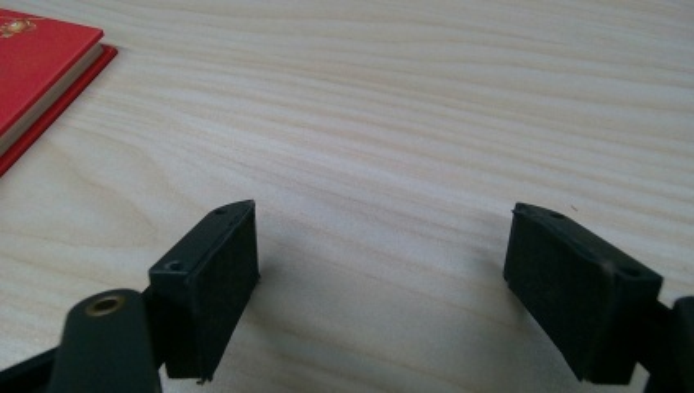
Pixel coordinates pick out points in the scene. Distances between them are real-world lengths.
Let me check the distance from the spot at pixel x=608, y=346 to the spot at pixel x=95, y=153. Approximately 154 millimeters
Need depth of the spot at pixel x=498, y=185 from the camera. Approximately 118 millimeters
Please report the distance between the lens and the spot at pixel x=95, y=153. Approximately 125 millimeters
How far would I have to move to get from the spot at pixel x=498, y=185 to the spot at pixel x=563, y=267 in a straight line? Approximately 52 millimeters
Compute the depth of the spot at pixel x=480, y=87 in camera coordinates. Approximately 141 millimeters
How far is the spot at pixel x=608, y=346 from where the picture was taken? Approximately 61 millimeters
